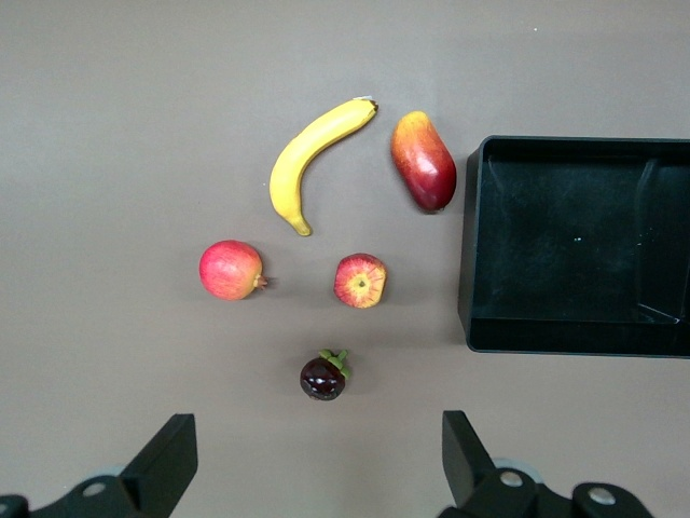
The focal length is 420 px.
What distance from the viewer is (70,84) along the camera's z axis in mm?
540

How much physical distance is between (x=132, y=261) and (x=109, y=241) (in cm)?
4.1

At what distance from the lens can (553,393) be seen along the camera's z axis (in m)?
0.587

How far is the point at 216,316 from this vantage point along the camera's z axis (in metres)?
0.590

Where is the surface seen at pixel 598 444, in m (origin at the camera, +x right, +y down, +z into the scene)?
(0.361, 0.260, 0.597)

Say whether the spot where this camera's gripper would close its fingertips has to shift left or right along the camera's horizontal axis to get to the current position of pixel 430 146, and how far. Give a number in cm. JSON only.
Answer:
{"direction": "right", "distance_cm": 10.7}

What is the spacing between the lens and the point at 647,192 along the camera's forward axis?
53.2 cm

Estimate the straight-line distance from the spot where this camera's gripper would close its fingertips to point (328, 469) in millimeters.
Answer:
525

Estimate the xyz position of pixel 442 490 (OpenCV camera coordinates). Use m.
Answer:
(0.142, 0.340, 0.623)

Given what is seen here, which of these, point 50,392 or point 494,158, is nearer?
point 494,158

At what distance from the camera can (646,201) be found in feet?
1.752

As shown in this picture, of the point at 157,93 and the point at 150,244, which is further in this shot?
the point at 150,244

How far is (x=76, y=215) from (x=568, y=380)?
2.372 ft

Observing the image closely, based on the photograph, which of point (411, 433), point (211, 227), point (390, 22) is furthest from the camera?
point (411, 433)

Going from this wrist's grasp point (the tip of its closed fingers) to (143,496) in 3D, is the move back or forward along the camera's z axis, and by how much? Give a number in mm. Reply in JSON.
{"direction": "back", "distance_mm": 51}

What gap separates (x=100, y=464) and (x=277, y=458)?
0.279 meters

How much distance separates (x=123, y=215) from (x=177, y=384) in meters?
0.254

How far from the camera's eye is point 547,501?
0.102 meters

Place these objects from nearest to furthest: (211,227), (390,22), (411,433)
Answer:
(390,22) < (211,227) < (411,433)

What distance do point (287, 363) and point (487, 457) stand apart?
1.657ft

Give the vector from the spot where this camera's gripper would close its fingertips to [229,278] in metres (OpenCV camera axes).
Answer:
(-0.135, -0.044, 0.345)

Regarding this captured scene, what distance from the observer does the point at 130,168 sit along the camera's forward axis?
1.827ft

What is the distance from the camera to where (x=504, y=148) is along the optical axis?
0.487m

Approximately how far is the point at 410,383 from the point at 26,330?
565 mm

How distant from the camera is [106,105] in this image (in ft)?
1.783

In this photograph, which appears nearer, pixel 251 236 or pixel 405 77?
pixel 405 77

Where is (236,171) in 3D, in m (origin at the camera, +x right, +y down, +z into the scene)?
(-0.148, -0.122, 0.552)
